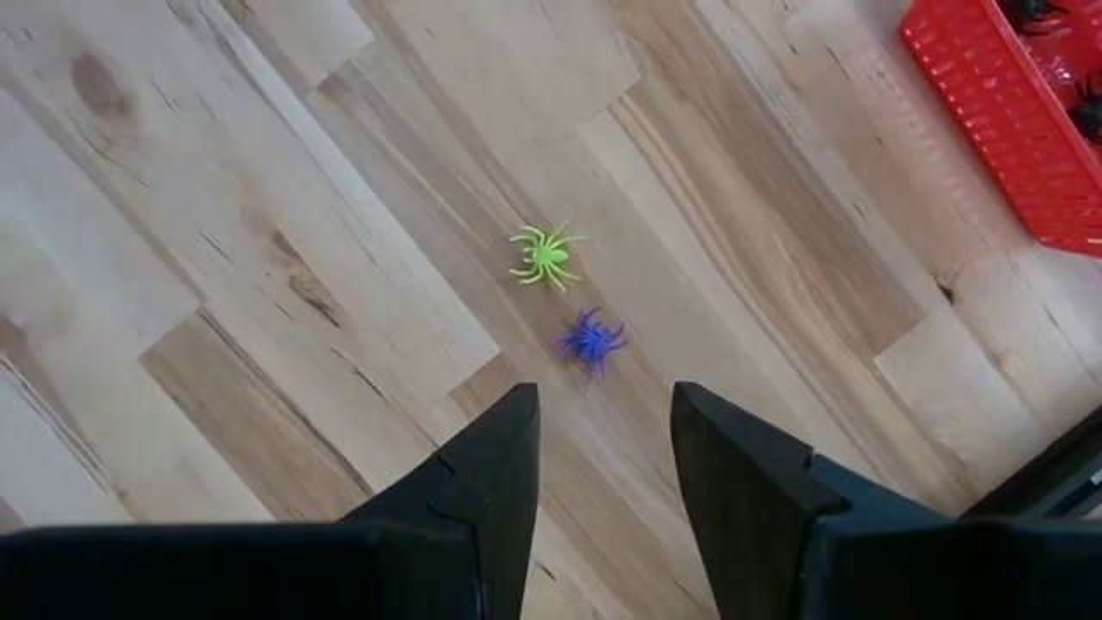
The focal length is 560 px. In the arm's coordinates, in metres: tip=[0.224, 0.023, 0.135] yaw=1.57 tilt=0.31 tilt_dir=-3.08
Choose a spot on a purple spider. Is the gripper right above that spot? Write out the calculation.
Purple spider: at (591, 338)
Where the gripper would land: (590, 336)
Gap right in the image ≈ 0.001 m
Gap up in the image ≈ -0.001 m
Image right, in the arm's axes = (cos(yaw), sin(yaw)) = (cos(1.57), sin(1.57)) = (0.001, 1.000)
Image up, in the arm's axes = (-sin(yaw), cos(yaw)) = (-1.000, 0.001)
Move = gap right * image right + gap up * image up = 0.001 * (0.001, 1.000) + (-0.001) * (-1.000, 0.001) = (0.001, 0.001) m
New position = tip + move = (0.224, 0.023) + (0.001, 0.001) = (0.225, 0.024) m
Length of the move = sqrt(0.001^2 + 0.001^2) = 0.001 m
Lined up (within 0.02 m)? 0.001 < 0.02, so yes
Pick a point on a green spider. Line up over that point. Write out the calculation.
Green spider: at (544, 255)
Where the gripper would land: (590, 336)
Gap right in the image ≈ -0.020 m
Gap up in the image ≈ 0.036 m
Image right, in the arm's axes = (cos(yaw), sin(yaw)) = (cos(1.57), sin(1.57)) = (0.001, 1.000)
Image up, in the arm's axes = (-sin(yaw), cos(yaw)) = (-1.000, 0.001)
Move = gap right * image right + gap up * image up = -0.020 * (0.001, 1.000) + 0.036 * (-1.000, 0.001) = (-0.036, -0.020) m
New position = tip + move = (0.224, 0.023) + (-0.036, -0.020) = (0.188, 0.003) m
Length of the move = sqrt((-0.036)^2 + (-0.020)^2) = 0.041 m
Lined up before moving (within 0.02 m)? 0.041 >= 0.02, so no
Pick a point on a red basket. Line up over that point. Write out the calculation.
Red basket: at (1001, 74)
Where the gripper would land: (590, 336)
Gap right in the image ≈ 0.159 m
Gap up in the image ≈ 0.105 m
Image right, in the arm's axes = (cos(yaw), sin(yaw)) = (cos(1.57), sin(1.57)) = (0.001, 1.000)
Image up, in the arm's axes = (-sin(yaw), cos(yaw)) = (-1.000, 0.001)
Move = gap right * image right + gap up * image up = 0.159 * (0.001, 1.000) + 0.105 * (-1.000, 0.001) = (-0.105, 0.159) m
New position = tip + move = (0.224, 0.023) + (-0.105, 0.159) = (0.119, 0.182) m
Length of the move = sqrt((-0.105)^2 + 0.159^2) = 0.191 m
Lined up before moving (within 0.02 m)? 0.191 >= 0.02, so no
